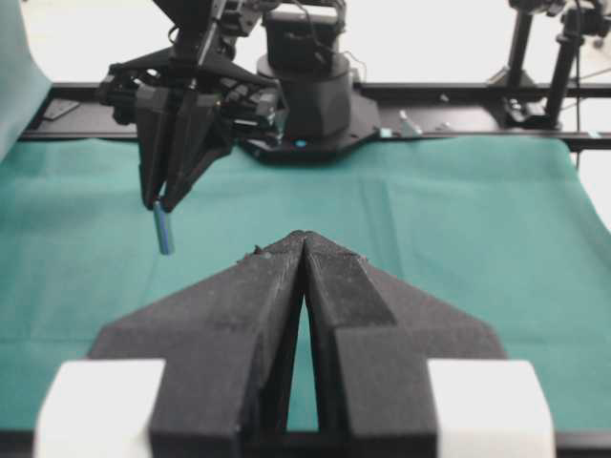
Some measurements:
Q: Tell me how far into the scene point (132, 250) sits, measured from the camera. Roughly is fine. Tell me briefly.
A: Maybe 538mm.
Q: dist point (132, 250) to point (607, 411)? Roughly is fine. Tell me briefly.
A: It comes to 396mm.
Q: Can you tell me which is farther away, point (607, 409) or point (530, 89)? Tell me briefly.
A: Point (530, 89), I'd say.
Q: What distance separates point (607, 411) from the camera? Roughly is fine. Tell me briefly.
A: 423mm, roughly.
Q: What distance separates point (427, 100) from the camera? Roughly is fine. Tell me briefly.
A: Roughly 795mm from the viewpoint.
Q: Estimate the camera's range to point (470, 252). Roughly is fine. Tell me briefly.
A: The camera is 541mm from point (470, 252).
